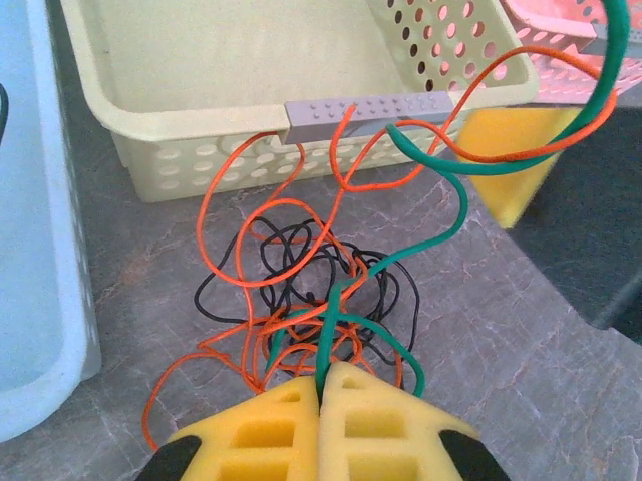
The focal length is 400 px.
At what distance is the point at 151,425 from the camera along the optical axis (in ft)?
0.557

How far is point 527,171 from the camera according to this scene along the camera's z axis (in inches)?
3.94

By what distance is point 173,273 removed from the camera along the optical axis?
19.4 centimetres

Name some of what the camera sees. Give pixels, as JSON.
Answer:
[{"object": "orange cables", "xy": [208, 193]}]

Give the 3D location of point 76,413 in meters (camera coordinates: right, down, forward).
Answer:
(-0.100, 0.072, 0.163)

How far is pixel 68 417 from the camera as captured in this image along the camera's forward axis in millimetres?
162

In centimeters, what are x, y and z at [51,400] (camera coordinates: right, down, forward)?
(-6.3, 3.8, 9.3)

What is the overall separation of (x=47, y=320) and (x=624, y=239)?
20.6 cm

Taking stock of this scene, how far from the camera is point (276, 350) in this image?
0.194 m

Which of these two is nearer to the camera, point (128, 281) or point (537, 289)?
point (128, 281)

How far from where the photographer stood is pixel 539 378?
24.0cm

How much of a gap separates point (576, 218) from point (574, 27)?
0.658 feet

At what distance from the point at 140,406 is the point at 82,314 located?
89 millimetres

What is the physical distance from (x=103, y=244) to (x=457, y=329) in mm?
198

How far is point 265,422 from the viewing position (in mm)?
71

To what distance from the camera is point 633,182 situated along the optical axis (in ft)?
0.288

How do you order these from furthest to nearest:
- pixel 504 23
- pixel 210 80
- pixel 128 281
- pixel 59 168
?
pixel 210 80, pixel 504 23, pixel 128 281, pixel 59 168

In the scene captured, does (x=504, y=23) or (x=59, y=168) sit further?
(x=504, y=23)
